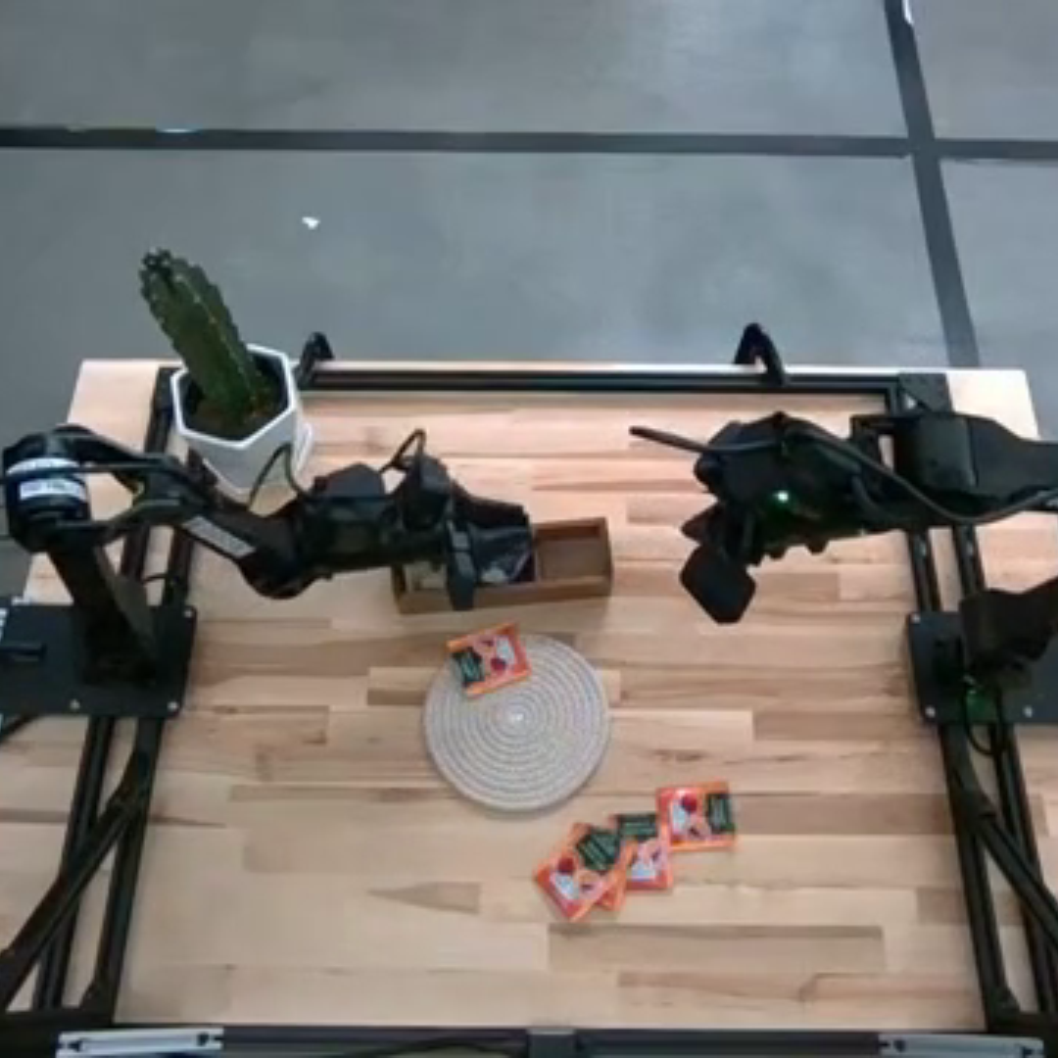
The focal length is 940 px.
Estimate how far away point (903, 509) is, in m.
0.63
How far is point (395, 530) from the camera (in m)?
0.92
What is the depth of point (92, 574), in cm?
80.4
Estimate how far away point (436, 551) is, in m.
0.94
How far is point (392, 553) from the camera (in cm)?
93.2
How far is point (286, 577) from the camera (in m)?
0.90
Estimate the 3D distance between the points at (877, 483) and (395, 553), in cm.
47.8
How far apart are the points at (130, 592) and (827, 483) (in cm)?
66.2
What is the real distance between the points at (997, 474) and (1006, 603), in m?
0.32
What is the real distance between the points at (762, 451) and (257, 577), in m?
0.49
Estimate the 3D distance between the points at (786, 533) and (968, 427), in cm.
15.4
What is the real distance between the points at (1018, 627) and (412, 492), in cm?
58.7
